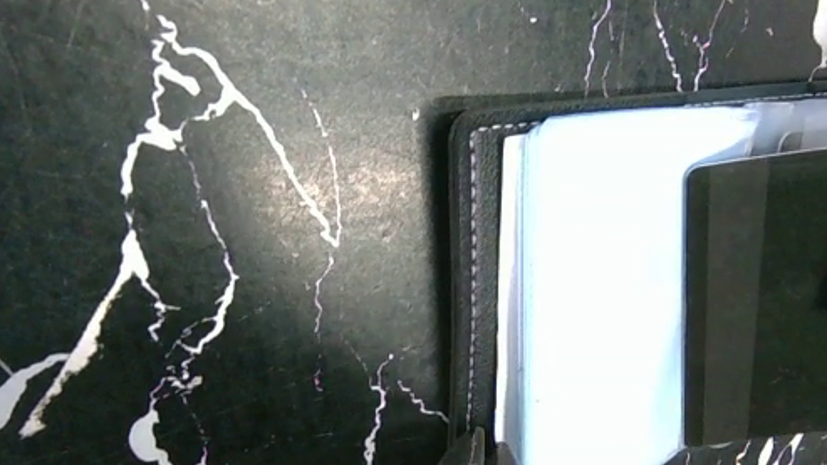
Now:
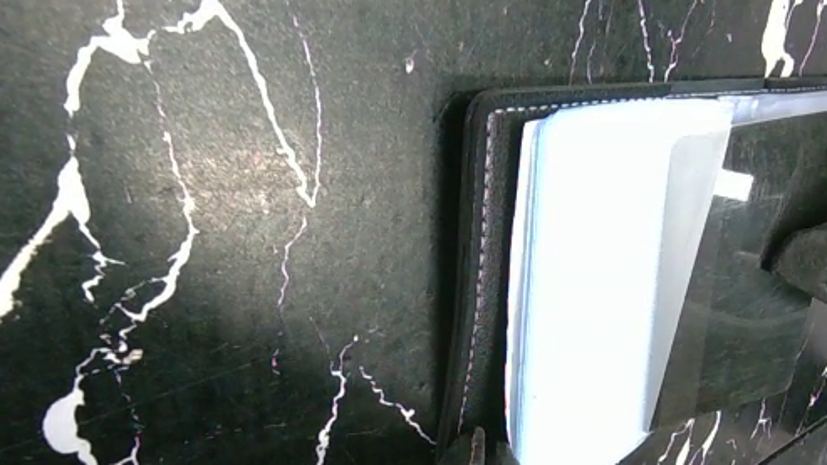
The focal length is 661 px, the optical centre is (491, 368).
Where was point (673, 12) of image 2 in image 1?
[697, 18]
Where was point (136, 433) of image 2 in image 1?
[204, 444]
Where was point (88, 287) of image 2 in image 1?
[153, 330]
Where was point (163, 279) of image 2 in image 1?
[213, 318]
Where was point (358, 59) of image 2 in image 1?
[365, 116]
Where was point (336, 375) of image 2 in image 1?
[375, 389]
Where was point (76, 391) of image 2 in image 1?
[152, 412]
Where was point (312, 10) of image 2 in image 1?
[319, 82]
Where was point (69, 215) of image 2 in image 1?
[133, 275]
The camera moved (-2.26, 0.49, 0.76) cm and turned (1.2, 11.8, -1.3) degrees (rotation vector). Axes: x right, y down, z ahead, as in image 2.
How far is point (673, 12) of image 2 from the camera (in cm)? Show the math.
Match in image 1: (697, 18)
Lens distortion: small
Corrected for the turn = (697, 18) rotated by (-1.2, -11.8, 1.3) degrees = (561, 53)
Parallax in x = 561 − 673 = -112 px
Pixels from centre = 561 − 491 = 70 px
Depth = (focal length × move right − pixels from centre × move ahead) ÷ parallax = (661 × (-2.26) − 70 × 0.76) ÷ (-112) = (-1493.86 − 53.2) ÷ (-112) = -1547.06 ÷ (-112) = 13.8 cm
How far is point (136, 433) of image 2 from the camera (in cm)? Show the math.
Match in image 1: (204, 444)
Lens distortion: small
Corrected for the turn = (204, 444) rotated by (-1.2, -11.8, 1.3) degrees = (20, 459)
Parallax in x = 20 − 136 = -116 px
Pixels from centre = 20 − 491 = -471 px
Depth = (focal length × move right − pixels from centre × move ahead) ÷ parallax = (661 × (-2.26) − (-471) × 0.76) ÷ (-116) = (-1493.86 − (-357.96)) ÷ (-116) = -1135.9 ÷ (-116) = 9.8 cm
